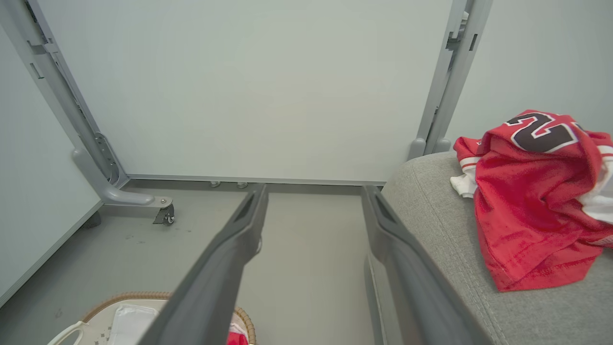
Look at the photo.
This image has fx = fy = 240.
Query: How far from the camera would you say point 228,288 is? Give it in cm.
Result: Roughly 6.9 centimetres.
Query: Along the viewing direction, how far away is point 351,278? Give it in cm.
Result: Roughly 56.8 centimetres.
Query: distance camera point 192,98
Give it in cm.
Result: Roughly 63.1 centimetres.
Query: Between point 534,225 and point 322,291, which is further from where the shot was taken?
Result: Point 322,291.
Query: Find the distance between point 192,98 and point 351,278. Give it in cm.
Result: Roughly 62.3 centimetres.
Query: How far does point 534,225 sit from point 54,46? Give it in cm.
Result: Roughly 100.5 centimetres.
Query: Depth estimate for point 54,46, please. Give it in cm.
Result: Roughly 55.3 centimetres.
